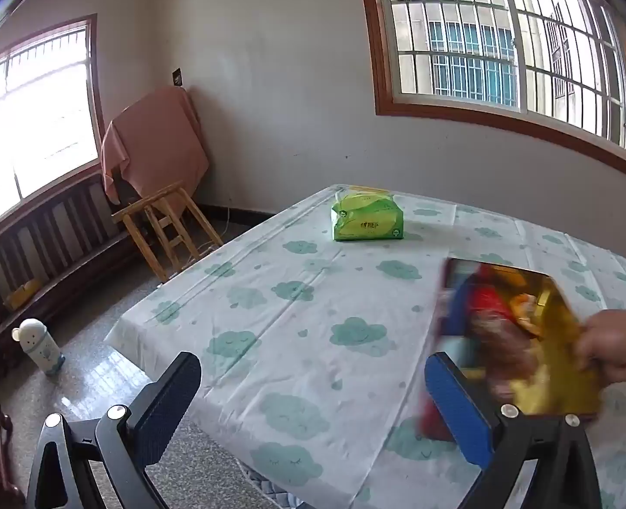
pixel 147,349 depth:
13 in.
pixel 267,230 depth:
23 in.
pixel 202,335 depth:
13 in.
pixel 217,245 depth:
48 in.
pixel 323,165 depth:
62 in.
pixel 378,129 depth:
51 in.
